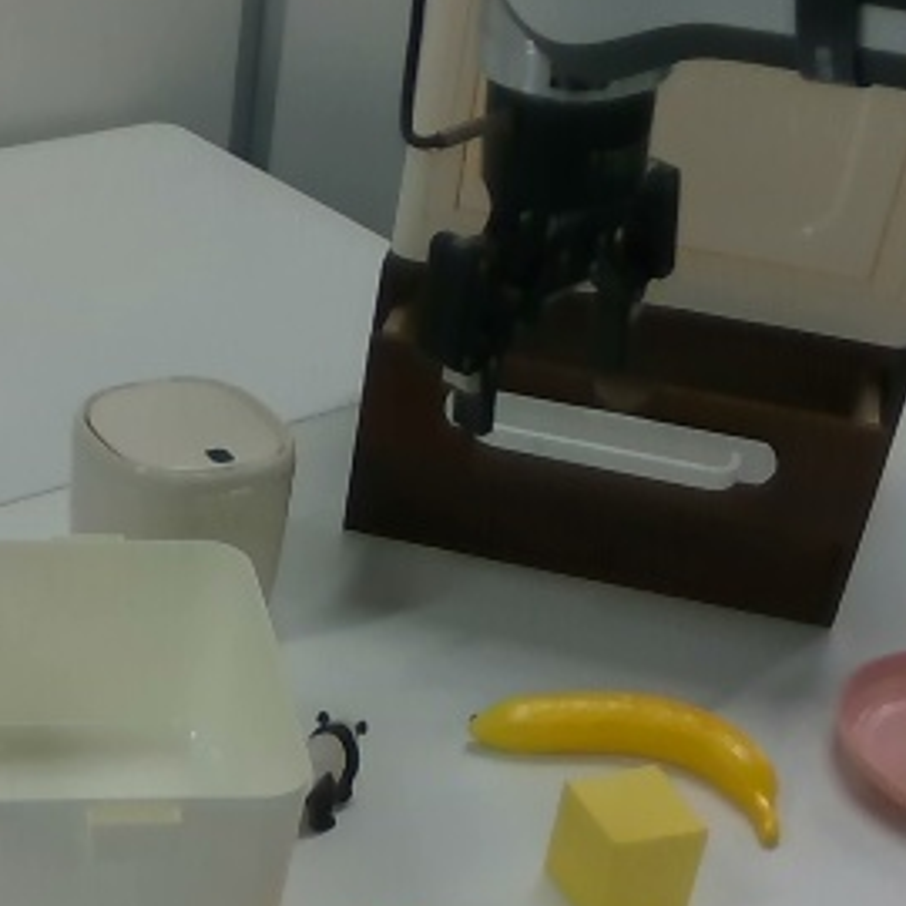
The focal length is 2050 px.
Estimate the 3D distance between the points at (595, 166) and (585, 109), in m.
0.03
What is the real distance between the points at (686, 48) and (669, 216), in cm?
27.4
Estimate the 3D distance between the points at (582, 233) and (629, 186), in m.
0.04
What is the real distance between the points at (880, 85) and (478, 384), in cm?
31.0
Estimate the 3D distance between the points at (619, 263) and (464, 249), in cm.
9.9
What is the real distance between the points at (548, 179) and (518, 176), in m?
0.01
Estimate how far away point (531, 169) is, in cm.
90.0
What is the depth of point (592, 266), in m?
0.96
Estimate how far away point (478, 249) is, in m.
0.91
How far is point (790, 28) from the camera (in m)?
0.68
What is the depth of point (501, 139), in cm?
90.6
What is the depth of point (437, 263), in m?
0.92
